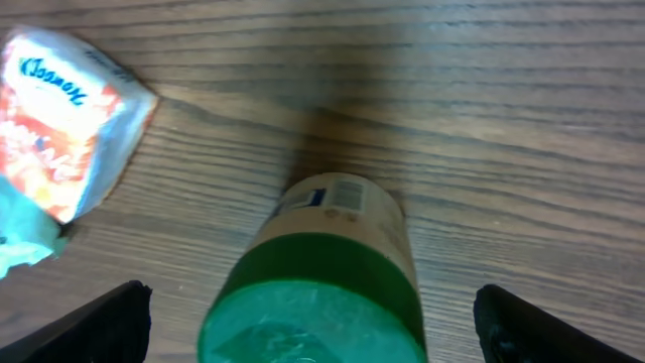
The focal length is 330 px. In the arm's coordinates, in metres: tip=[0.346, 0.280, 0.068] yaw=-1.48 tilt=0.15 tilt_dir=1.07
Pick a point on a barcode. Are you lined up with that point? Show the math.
Barcode: pixel (346, 198)
Spot straight below the gripper: (318, 300)
Error right in the picture ~ 0.005 m
Error up in the picture ~ 0.015 m
Picture right, in the arm's axes = (cos(yaw), sin(yaw)) = (cos(-1.48), sin(-1.48)) = (0.091, -0.996)
Picture up, in the arm's axes = (-sin(yaw), cos(yaw)) = (0.996, 0.091)
Move = error right * picture right + error up * picture up = 0.005 * (0.091, -0.996) + 0.015 * (0.996, 0.091) = (0.015, -0.004) m
Target = tip + move = (0.346, 0.280) + (0.015, -0.004) = (0.361, 0.276) m
Distance to move = sqrt(0.015**2 + (-0.004)**2) = 0.016 m
Lined up (within 0.02 m)? 0.016 < 0.02, so yes
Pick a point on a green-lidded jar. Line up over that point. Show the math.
Green-lidded jar: pixel (316, 304)
Spot straight below the gripper: (318, 300)
Error right in the picture ~ 0.001 m
Error up in the picture ~ 0.010 m
Picture right, in the arm's axes = (cos(yaw), sin(yaw)) = (cos(-1.48), sin(-1.48)) = (0.091, -0.996)
Picture up, in the arm's axes = (-sin(yaw), cos(yaw)) = (0.996, 0.091)
Move = error right * picture right + error up * picture up = 0.001 * (0.091, -0.996) + 0.010 * (0.996, 0.091) = (0.010, 0.000) m
Target = tip + move = (0.346, 0.280) + (0.010, 0.000) = (0.356, 0.280) m
Distance to move = sqrt(0.010**2 + 0.000**2) = 0.010 m
Lined up already (within 0.02 m)? 0.010 < 0.02, so yes
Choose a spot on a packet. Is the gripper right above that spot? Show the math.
Packet: pixel (77, 105)
Spot straight below the gripper: (318, 300)
Error right in the picture ~ -0.104 m
Error up in the picture ~ 0.049 m
Picture right, in the arm's axes = (cos(yaw), sin(yaw)) = (cos(-1.48), sin(-1.48)) = (0.091, -0.996)
Picture up, in the arm's axes = (-sin(yaw), cos(yaw)) = (0.996, 0.091)
Move = error right * picture right + error up * picture up = -0.104 * (0.091, -0.996) + 0.049 * (0.996, 0.091) = (0.039, 0.108) m
Target = tip + move = (0.346, 0.280) + (0.039, 0.108) = (0.385, 0.388) m
Distance to move = sqrt(0.039**2 + 0.108**2) = 0.115 m
Lined up (within 0.02 m)? 0.115 >= 0.02, so no
